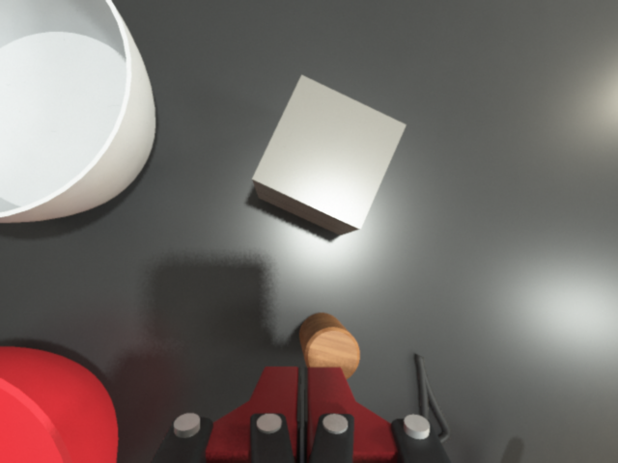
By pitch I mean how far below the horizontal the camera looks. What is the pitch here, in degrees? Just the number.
84
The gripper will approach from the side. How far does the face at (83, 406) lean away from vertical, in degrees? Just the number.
7
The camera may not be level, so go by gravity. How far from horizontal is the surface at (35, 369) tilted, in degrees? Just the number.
85
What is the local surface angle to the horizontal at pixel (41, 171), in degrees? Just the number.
0
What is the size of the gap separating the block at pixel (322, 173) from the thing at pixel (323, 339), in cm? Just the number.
5
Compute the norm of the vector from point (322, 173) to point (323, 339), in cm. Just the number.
8
